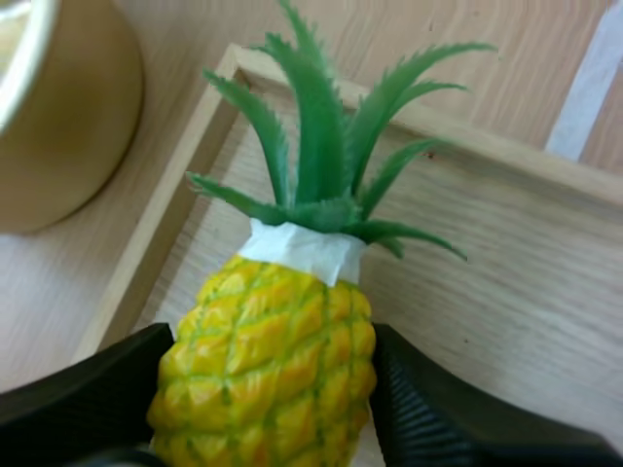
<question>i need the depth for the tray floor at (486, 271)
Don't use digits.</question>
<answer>thirteen centimetres</answer>
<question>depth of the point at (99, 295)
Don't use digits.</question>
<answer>seventeen centimetres</answer>
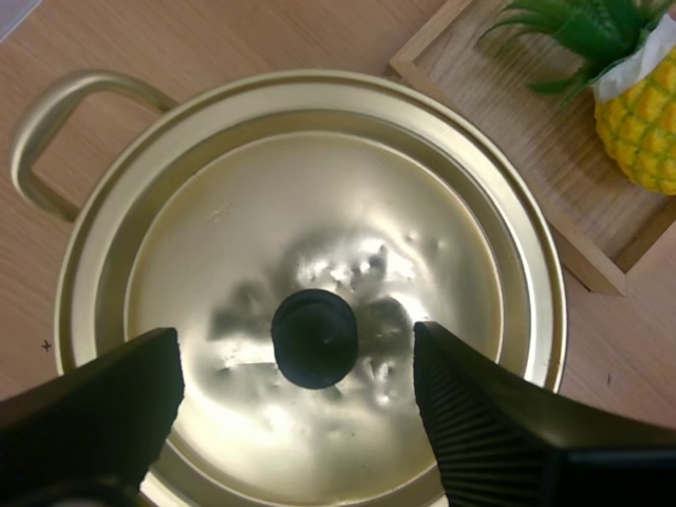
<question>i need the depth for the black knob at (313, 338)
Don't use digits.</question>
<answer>eleven centimetres</answer>
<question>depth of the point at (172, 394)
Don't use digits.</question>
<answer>eleven centimetres</answer>
